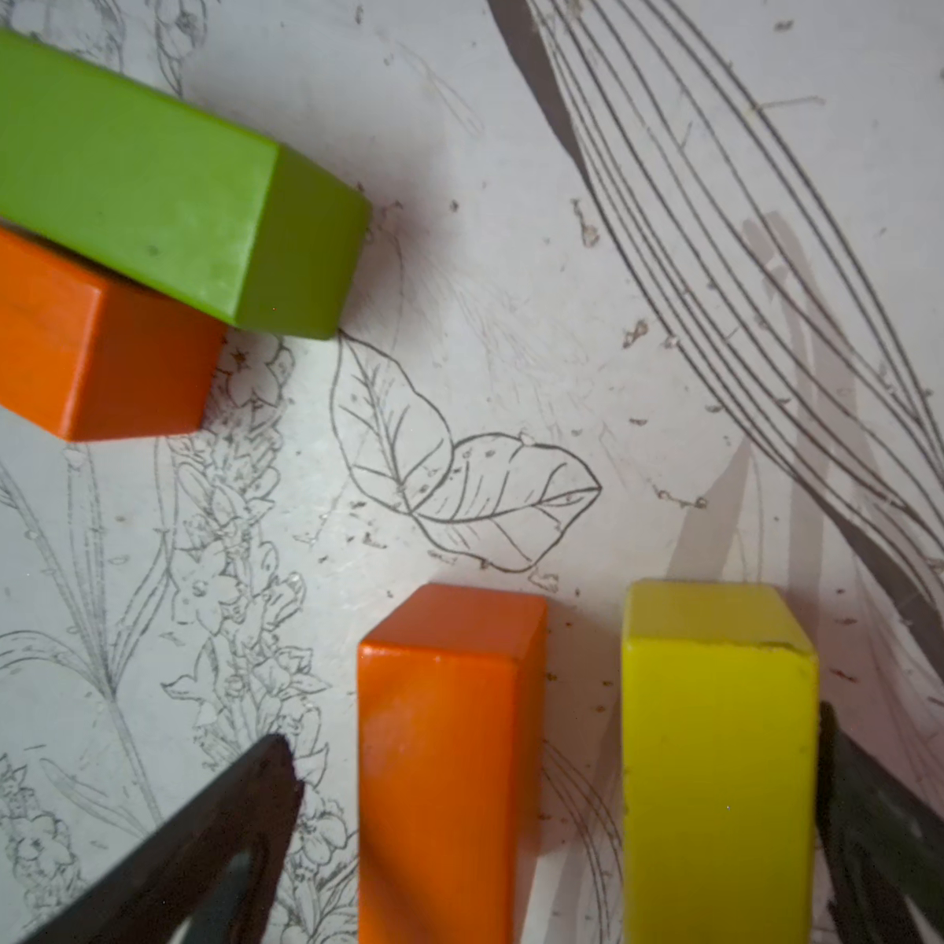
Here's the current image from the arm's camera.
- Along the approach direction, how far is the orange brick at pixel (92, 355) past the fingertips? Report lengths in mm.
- About 32 millimeters.
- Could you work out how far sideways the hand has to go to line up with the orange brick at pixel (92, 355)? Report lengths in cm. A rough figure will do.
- 8 centimeters left.
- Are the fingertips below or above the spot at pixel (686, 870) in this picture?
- Above.
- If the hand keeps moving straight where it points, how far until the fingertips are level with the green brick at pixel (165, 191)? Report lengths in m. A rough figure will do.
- About 0.04 meters.
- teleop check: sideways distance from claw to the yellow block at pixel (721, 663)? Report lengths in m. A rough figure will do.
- 0.03 meters right.
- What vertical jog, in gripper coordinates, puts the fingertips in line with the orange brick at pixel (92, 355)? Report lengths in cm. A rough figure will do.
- 6 centimeters up.
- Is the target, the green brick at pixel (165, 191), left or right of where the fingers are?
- Left.
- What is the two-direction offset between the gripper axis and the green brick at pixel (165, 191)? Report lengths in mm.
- 66 millimeters left / 86 millimeters up.
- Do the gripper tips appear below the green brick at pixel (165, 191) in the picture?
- Yes.
